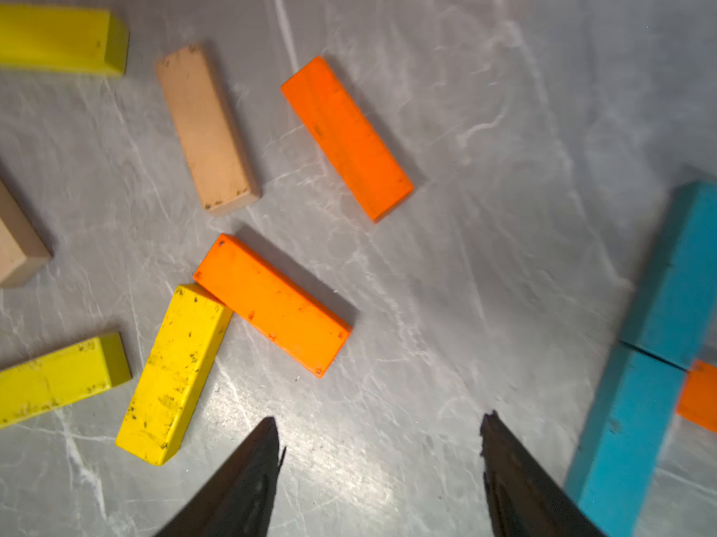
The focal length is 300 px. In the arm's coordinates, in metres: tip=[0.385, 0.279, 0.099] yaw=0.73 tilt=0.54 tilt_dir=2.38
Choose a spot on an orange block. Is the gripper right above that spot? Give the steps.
Orange block: pixel (272, 304)
Spot straight below the gripper: (389, 366)
Offset right in the image ≈ -0.064 m
Offset up in the image ≈ 0.033 m
Image right, in the arm's axes = (cos(yaw), sin(yaw)) = (cos(0.73), sin(0.73)) = (0.745, 0.667)
Image up, in the arm's axes = (-sin(yaw), cos(yaw)) = (-0.667, 0.745)
Move = offset right · image right + offset up · image up = -0.064 · (0.745, 0.667) + 0.033 · (-0.667, 0.745) = (-0.070, -0.018) m
New position = tip + move = (0.385, 0.279) + (-0.070, -0.018) = (0.315, 0.261) m
Length of the move = √((-0.070)² + (-0.018)²) = 0.072 m
Lined up (within 0.02 m)? 0.072 ≥ 0.02, so no
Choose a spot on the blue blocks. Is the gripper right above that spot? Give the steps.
Blue blocks: pixel (686, 274)
Spot straight below the gripper: (389, 366)
Offset right in the image ≈ 0.154 m
Offset up in the image ≈ 0.049 m
Image right, in the arm's axes = (cos(yaw), sin(yaw)) = (cos(0.73), sin(0.73)) = (0.745, 0.667)
Image up, in the arm's axes = (-sin(yaw), cos(yaw)) = (-0.667, 0.745)
Move = offset right · image right + offset up · image up = 0.154 · (0.745, 0.667) + 0.049 · (-0.667, 0.745) = (0.082, 0.139) m
New position = tip + move = (0.385, 0.279) + (0.082, 0.139) = (0.467, 0.418) m
Length of the move = √(0.082² + 0.139²) = 0.161 m
Lined up (within 0.02 m)? 0.161 ≥ 0.02, so no
